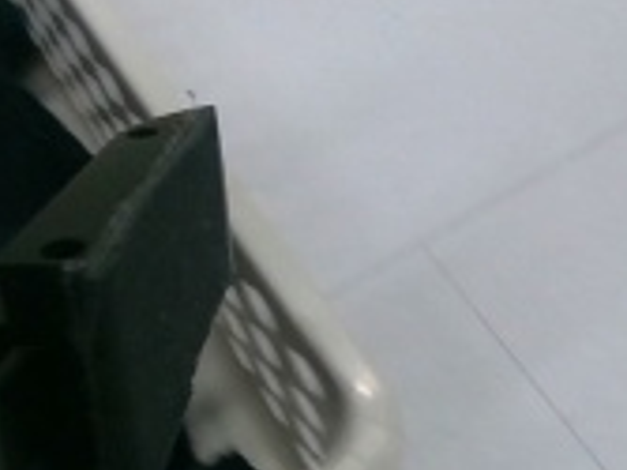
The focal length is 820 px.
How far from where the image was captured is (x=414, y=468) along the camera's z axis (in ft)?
0.642

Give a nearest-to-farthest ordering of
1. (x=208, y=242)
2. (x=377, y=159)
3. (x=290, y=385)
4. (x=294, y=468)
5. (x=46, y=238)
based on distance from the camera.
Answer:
(x=46, y=238), (x=208, y=242), (x=290, y=385), (x=294, y=468), (x=377, y=159)

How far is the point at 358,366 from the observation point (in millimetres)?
122

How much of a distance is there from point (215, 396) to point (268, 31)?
0.423 feet

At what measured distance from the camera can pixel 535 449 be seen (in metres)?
0.196

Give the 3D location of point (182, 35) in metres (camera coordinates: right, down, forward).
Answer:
(-0.041, -0.065, 0.276)

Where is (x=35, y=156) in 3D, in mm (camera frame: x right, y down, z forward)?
(-70, -20, 226)

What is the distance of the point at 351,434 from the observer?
118mm

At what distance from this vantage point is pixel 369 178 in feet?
0.795

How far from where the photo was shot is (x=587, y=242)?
227mm

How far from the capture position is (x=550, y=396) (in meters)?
0.203

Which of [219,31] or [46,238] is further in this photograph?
[219,31]

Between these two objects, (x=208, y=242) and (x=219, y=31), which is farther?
(x=219, y=31)

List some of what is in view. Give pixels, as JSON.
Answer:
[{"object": "basket", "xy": [309, 411]}]

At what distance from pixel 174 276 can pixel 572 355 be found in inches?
5.64

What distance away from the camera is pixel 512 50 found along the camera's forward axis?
0.268 meters

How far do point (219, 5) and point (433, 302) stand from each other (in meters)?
0.131

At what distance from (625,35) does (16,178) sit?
19.6 centimetres
